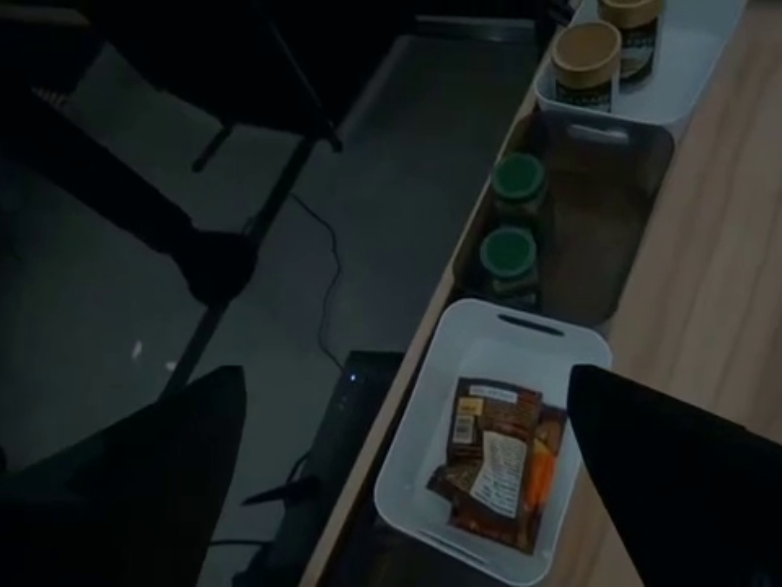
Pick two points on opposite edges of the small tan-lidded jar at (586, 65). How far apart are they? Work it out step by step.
Physical size ≈ 5.6 cm
Edges: (553, 62), (618, 68)
Size in the image = √((618 - 553)² + (68 - 62)²) = 65 px
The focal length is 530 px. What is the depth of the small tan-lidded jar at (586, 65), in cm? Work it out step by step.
Distance = focal length × physical size / size in the image = 530 × 5.6 / 65 = 45.7 cm
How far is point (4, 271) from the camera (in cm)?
231.5
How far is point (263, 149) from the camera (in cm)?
204.0
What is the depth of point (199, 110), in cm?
227.0
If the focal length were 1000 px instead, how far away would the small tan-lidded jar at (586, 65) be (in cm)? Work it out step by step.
Distance = focal length × physical size / size in the image = 1000 × 5.6 / 65 = 86.2 cm
